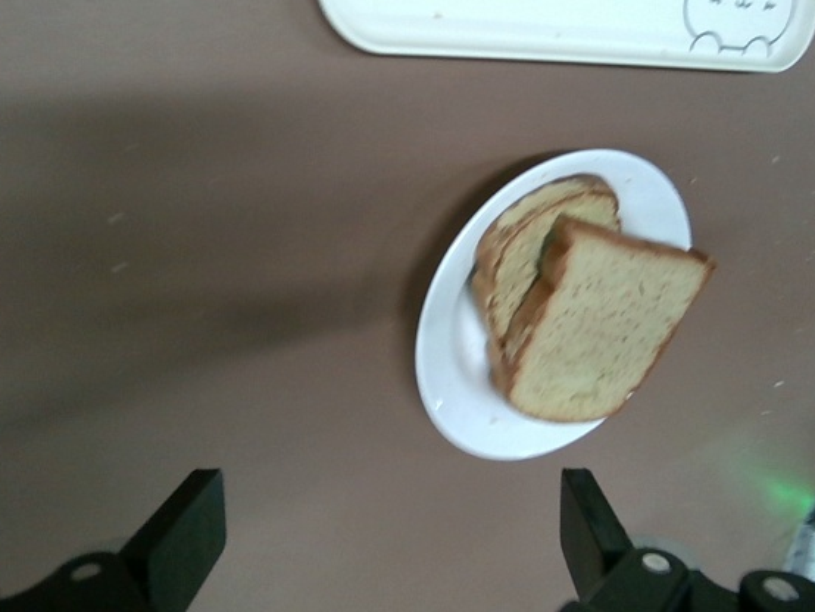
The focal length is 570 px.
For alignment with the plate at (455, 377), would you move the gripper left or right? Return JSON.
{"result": "right"}

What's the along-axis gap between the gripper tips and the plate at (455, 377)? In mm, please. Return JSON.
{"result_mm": 204}

